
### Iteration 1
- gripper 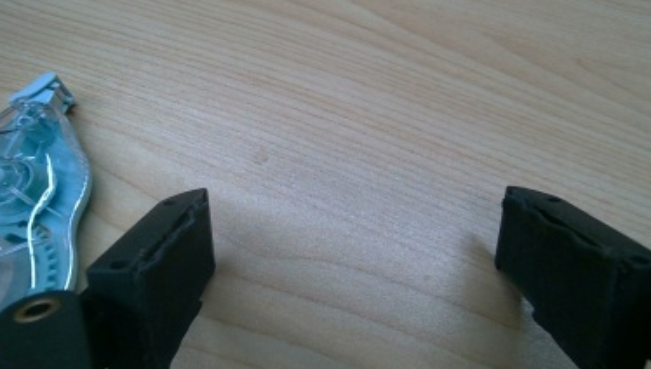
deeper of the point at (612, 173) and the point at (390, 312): the point at (612, 173)
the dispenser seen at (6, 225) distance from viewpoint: 9.6 cm

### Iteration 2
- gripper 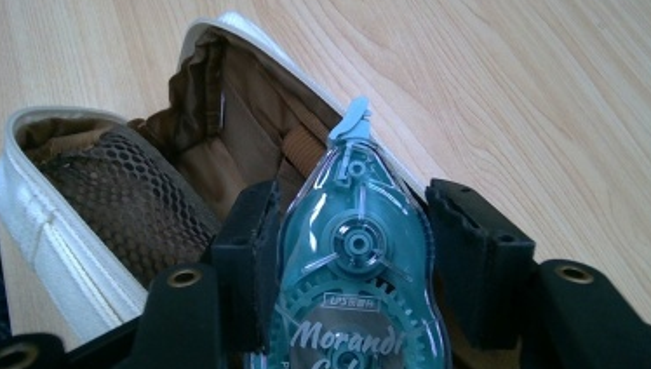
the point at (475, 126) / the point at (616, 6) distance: 22.0 cm
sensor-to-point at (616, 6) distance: 34.8 cm
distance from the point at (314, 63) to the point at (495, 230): 21.4 cm
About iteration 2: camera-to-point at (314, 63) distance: 26.2 cm
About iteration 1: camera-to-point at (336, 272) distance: 10.3 cm
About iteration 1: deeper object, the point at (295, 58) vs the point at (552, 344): the point at (295, 58)
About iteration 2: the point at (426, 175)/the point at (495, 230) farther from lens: the point at (426, 175)
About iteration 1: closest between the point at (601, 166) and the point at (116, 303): the point at (116, 303)
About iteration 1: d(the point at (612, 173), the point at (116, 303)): 13.9 cm
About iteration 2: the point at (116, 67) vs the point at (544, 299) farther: the point at (116, 67)
